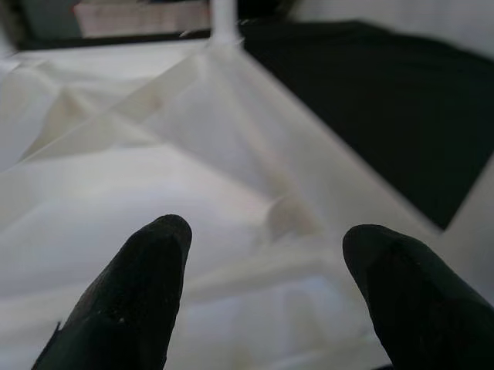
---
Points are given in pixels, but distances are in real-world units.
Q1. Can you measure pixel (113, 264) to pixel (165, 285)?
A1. 1.3 cm

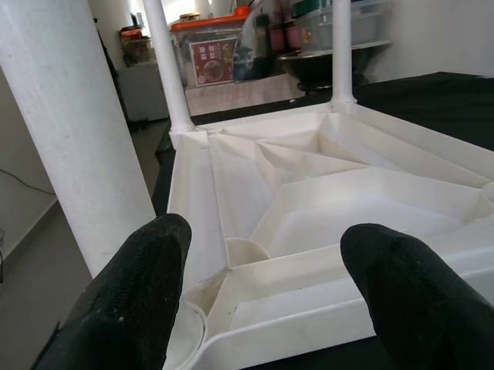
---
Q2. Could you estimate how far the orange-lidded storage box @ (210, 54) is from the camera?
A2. 123.2 cm

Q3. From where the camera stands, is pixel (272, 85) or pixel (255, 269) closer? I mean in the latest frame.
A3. pixel (255, 269)

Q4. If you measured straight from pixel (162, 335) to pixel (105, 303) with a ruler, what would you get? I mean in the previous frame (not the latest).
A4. 1.9 cm

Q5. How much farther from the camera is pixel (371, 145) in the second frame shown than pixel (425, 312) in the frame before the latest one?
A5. 37.7 cm

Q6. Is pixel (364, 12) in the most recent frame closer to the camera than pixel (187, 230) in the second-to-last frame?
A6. no

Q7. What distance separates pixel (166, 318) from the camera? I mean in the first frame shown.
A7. 7.5 cm

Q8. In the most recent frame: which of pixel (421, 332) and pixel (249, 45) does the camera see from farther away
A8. pixel (249, 45)

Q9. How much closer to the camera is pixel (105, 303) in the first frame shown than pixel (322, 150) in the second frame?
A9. 40.2 cm

